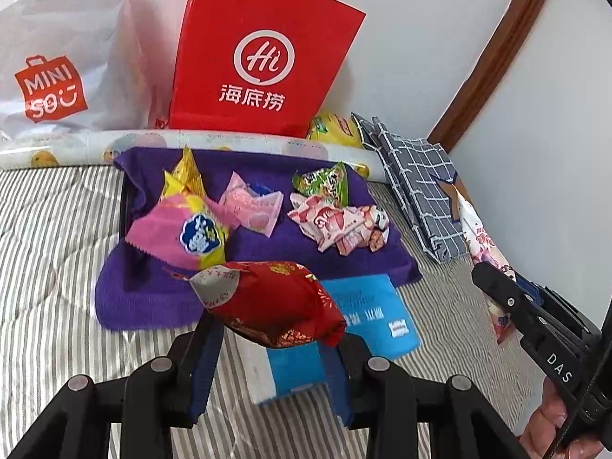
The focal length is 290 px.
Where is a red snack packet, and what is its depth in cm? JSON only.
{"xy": [274, 304], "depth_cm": 8.6}
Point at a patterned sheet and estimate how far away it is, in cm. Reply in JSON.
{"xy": [29, 312], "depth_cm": 18.7}
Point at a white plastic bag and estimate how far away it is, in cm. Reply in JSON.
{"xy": [55, 62], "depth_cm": 20.8}
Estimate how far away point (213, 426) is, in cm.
18.7
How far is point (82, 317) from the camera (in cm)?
20.7
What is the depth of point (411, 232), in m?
0.448
